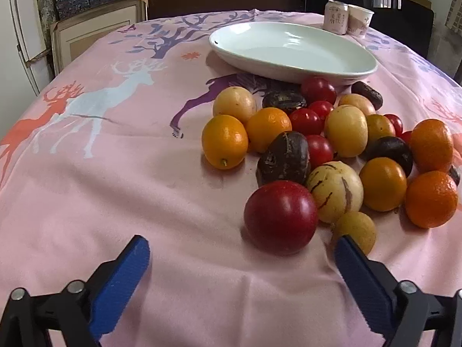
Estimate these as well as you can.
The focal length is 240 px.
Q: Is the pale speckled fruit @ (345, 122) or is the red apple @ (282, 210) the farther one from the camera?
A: pale speckled fruit
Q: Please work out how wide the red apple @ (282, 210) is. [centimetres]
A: 3.9
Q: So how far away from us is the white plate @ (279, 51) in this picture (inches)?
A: 13.6
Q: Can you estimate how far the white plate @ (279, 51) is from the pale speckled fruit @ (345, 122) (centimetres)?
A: 24.0
